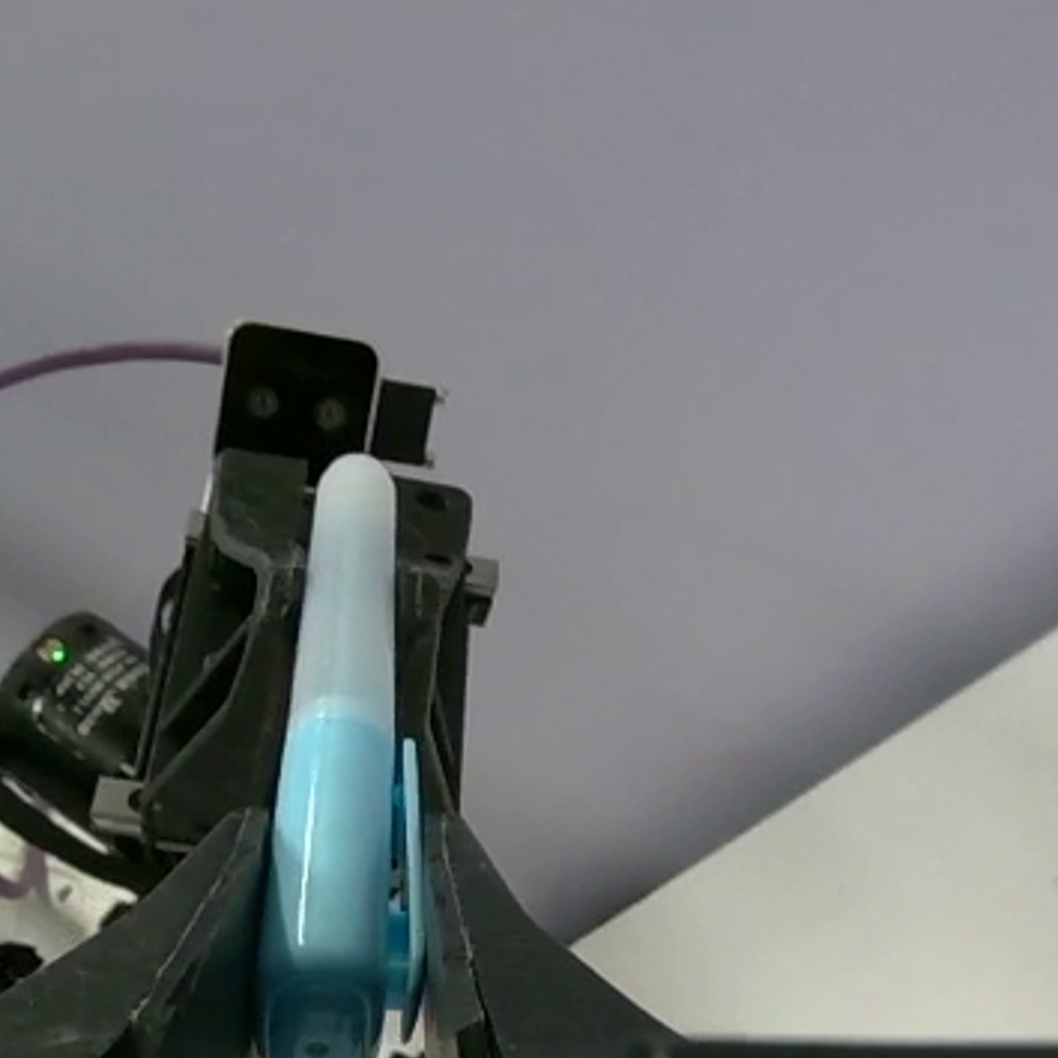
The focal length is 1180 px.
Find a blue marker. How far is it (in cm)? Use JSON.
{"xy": [327, 895], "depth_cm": 12.6}
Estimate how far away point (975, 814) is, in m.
0.641
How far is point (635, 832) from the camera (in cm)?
79.4
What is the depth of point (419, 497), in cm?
28.4
